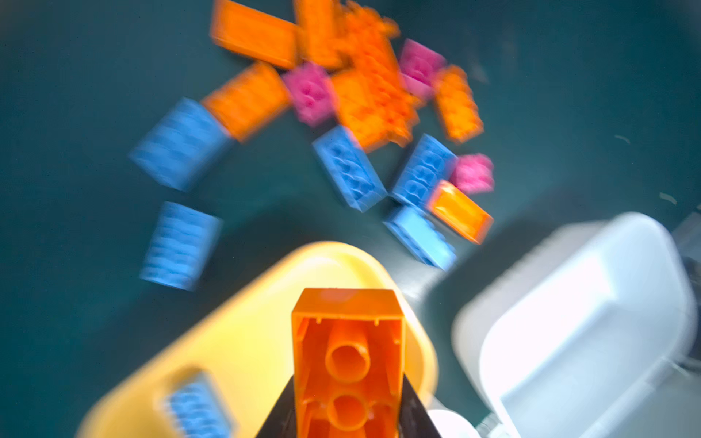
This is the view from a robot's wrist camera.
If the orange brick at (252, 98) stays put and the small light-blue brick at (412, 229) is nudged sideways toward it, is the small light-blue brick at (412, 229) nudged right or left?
Left

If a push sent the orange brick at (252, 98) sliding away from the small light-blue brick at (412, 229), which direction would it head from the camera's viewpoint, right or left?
Left

